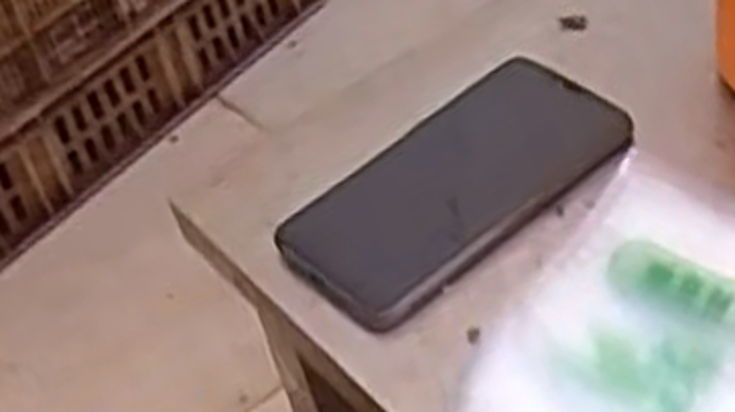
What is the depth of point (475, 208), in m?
0.62
